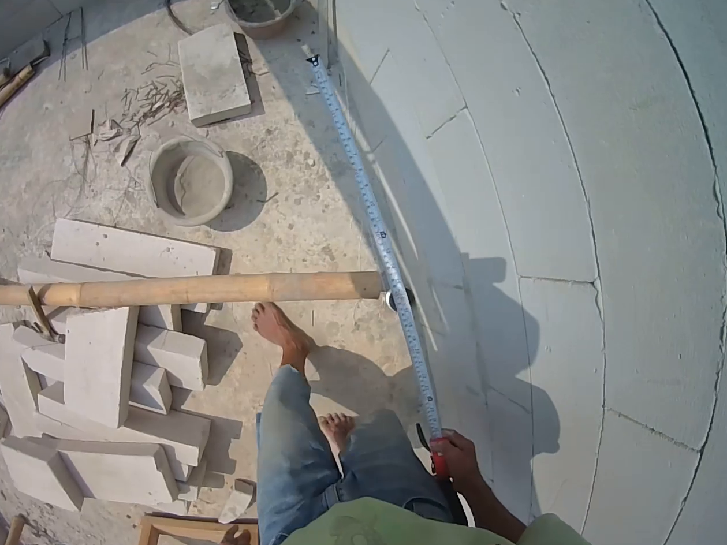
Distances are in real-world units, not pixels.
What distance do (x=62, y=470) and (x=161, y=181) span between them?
3.132 ft

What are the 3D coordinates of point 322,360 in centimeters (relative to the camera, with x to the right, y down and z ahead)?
(-13.5, 29.8, 117.3)

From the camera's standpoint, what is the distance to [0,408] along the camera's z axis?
2.611 feet

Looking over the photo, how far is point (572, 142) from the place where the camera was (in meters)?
0.372

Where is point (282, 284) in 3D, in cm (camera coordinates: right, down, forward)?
(-18.8, 2.8, 81.2)

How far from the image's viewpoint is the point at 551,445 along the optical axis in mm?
565

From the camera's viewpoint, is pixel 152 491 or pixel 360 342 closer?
pixel 152 491

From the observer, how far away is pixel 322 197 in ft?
3.700

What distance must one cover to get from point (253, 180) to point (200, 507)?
126.4 centimetres

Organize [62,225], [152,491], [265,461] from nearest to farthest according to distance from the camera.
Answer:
[265,461] → [152,491] → [62,225]

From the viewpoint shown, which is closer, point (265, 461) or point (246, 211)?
point (265, 461)

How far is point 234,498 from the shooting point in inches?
41.09

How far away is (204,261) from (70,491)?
0.877 metres

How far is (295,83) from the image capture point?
1.085 metres

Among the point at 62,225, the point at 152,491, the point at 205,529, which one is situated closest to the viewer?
the point at 152,491

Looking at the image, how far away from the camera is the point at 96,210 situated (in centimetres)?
93.1

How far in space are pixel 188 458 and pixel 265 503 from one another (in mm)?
529

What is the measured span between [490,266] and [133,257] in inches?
37.72

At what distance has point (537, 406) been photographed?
0.608 m

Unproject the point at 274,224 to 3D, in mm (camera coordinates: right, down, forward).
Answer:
(-279, -153, 1087)

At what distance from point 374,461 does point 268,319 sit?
2.025 feet

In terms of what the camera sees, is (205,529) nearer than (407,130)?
No

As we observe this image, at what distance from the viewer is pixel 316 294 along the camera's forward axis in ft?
2.649
